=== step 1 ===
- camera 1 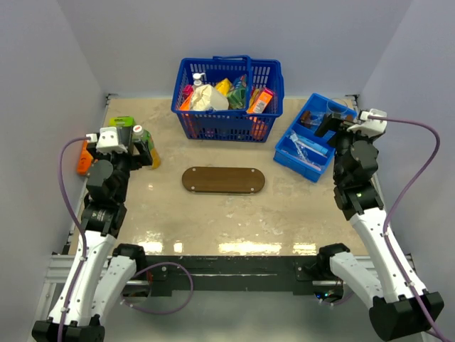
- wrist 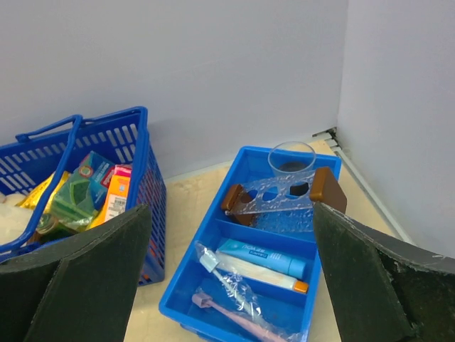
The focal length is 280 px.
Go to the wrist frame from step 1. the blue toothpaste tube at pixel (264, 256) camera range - 18 inches
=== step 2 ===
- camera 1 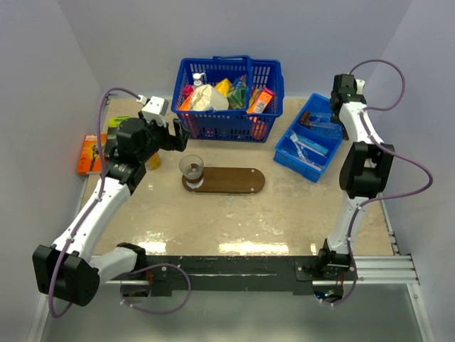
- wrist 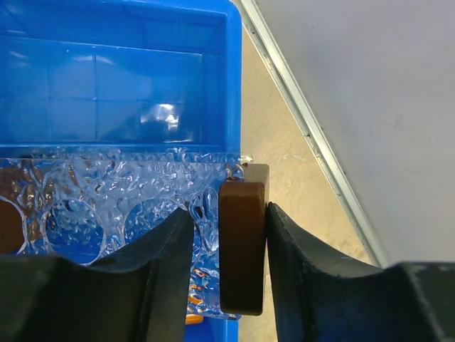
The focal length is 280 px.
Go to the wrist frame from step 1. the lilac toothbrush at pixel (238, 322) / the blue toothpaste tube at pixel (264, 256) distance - 4 inches
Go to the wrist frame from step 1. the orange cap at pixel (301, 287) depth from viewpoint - 16 inches
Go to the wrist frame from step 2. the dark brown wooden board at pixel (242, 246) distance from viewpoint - 5 inches
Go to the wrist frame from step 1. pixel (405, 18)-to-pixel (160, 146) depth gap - 10 inches
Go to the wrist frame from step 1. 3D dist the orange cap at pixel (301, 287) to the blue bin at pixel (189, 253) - 7 inches
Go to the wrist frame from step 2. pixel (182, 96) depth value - 10 inches
